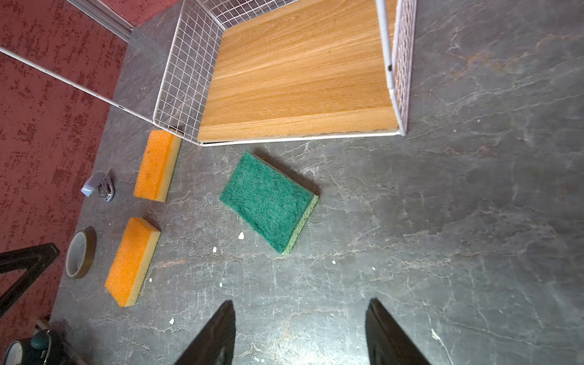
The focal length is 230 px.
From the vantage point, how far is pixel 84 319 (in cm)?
44.1

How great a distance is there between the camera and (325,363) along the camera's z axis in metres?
0.212

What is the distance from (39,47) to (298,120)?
689mm

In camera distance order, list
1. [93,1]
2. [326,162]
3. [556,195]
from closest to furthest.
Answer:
[556,195] < [326,162] < [93,1]

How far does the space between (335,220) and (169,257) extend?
0.896 feet

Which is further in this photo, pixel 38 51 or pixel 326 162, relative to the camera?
pixel 38 51

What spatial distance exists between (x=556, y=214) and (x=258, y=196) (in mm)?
253

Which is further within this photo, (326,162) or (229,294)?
(229,294)

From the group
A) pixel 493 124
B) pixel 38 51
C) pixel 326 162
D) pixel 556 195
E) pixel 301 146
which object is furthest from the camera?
pixel 38 51

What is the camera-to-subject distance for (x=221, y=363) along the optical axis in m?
0.080

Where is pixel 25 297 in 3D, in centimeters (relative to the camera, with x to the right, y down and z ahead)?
(-60.0, 24.3, 52.9)

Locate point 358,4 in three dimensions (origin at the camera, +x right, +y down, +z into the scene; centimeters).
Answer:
(7.8, -19.5, 26.9)

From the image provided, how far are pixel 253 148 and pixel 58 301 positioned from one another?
0.573 m

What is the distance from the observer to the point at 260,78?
32.4 cm

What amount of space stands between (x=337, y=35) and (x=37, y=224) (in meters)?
0.744

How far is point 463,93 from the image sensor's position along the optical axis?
0.205 m

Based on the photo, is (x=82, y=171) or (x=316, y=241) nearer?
(x=316, y=241)

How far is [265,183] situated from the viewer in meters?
0.269

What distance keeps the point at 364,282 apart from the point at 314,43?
26.6cm

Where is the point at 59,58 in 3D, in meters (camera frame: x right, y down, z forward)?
(-0.567, -0.283, 0.575)

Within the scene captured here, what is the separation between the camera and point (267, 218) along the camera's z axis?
0.842ft

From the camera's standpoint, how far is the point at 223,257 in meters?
0.304

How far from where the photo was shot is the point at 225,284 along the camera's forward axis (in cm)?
29.2
